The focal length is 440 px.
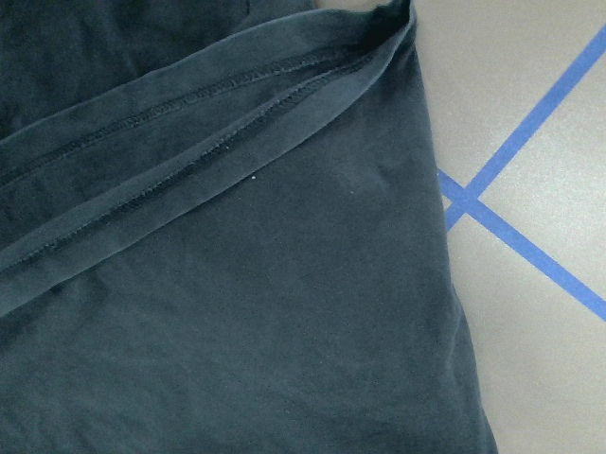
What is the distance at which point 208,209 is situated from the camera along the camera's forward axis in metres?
0.247

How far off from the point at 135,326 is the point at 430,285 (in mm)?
178

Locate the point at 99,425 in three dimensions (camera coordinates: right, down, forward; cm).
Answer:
(-13.6, 13.3, 29.1)

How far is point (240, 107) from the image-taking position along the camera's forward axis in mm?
232

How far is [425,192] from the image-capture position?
245mm

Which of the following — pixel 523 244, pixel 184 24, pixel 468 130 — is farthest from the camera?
pixel 523 244

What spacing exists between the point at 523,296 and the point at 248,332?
173 mm

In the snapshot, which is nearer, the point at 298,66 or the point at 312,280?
the point at 298,66

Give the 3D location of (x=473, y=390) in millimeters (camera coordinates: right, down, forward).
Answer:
(107, 104, 276)

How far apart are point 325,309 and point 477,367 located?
0.383ft

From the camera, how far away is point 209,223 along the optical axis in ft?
0.818

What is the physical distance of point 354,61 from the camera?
227mm

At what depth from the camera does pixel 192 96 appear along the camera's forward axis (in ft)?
0.756

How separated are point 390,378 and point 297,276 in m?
0.086

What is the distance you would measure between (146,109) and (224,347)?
5.71 inches

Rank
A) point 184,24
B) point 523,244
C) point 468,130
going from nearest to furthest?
1. point 184,24
2. point 468,130
3. point 523,244

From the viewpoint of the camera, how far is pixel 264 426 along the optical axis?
28.5cm

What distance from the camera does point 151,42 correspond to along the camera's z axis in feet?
0.730

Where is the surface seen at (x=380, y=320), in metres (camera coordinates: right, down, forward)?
(0.045, 0.056, 0.259)

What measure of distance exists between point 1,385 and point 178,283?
13.9cm

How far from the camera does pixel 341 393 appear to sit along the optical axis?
0.272 m

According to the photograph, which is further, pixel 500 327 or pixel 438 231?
pixel 500 327
